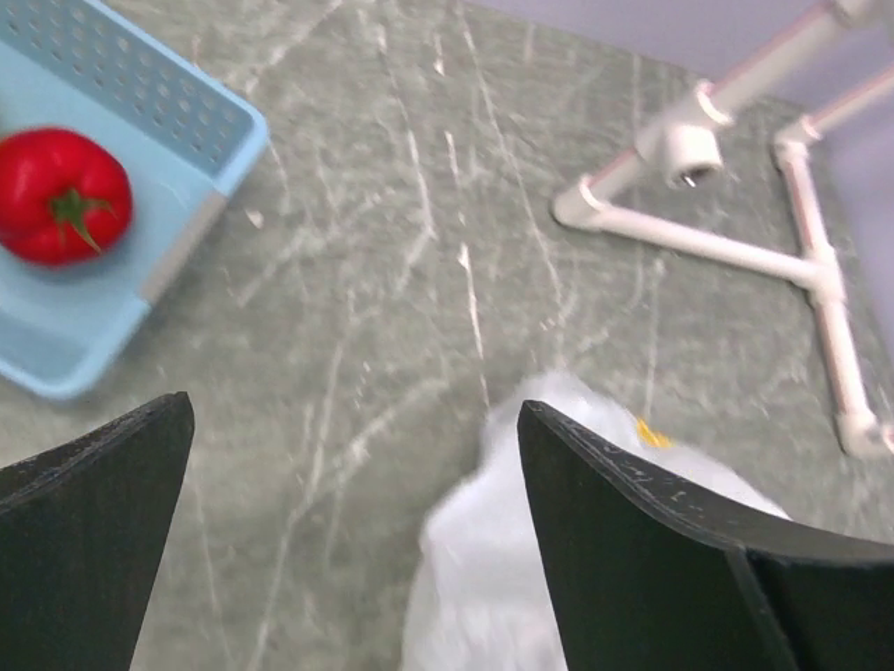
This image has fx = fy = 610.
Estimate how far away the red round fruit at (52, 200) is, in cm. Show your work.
Actual size ≈ 7.6 cm
Edge pixels: (38, 129), (65, 265)
Size in pixels = √((65 − 38)² + (265 − 129)²) = 139 px
Depth = focal length × actual size / size in pixels = 610 × 7.6 / 139 = 33.4 cm
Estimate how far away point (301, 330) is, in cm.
43.4
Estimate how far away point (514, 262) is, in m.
0.533
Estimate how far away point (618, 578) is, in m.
0.089
